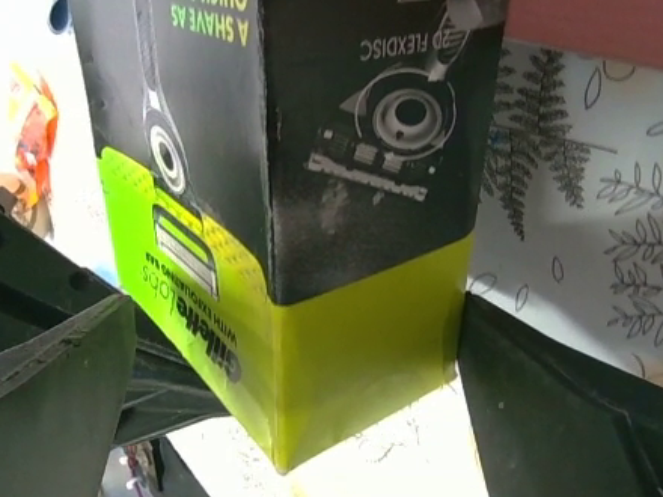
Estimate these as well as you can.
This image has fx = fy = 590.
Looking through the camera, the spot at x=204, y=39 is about 0.096 meters away.
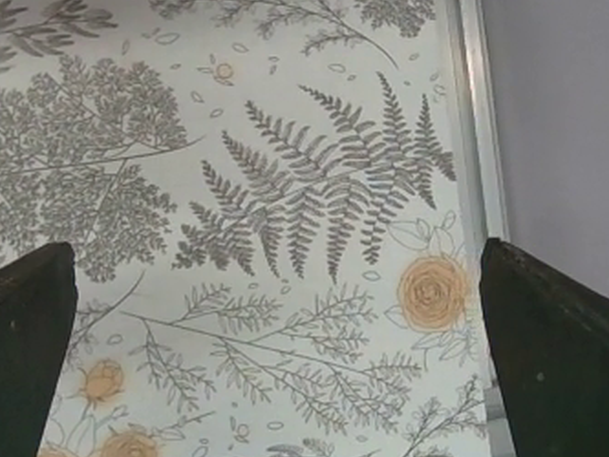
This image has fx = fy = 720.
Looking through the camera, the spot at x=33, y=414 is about 0.125 meters away.
